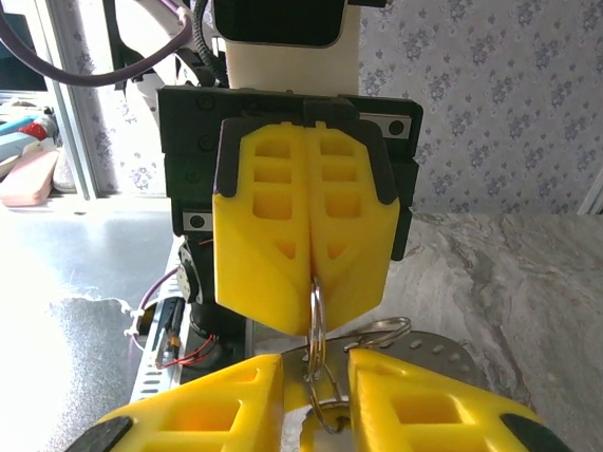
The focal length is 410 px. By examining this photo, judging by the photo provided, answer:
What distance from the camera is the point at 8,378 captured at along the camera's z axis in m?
0.461

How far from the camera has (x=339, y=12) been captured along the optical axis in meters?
0.133

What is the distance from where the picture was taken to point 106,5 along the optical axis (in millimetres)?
410

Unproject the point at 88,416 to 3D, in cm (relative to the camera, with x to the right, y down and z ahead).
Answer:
(-22.1, 19.7, 43.4)

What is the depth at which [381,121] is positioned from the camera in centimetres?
16.4

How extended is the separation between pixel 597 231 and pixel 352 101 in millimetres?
816

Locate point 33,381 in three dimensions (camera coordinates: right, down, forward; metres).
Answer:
(-0.294, 0.171, 0.459)

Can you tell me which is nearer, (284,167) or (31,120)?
(284,167)

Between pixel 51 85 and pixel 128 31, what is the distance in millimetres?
303

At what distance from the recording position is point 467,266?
66.0 centimetres

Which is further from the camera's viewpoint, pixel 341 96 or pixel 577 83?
pixel 577 83

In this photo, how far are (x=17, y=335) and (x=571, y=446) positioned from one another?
643mm

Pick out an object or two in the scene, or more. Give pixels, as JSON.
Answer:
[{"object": "keyring", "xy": [316, 316]}]

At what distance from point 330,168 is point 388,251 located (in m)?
0.030

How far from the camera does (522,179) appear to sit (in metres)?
0.824

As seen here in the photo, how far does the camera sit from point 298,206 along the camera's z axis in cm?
10.7

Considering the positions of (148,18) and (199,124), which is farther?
(148,18)

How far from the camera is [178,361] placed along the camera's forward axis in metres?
0.477
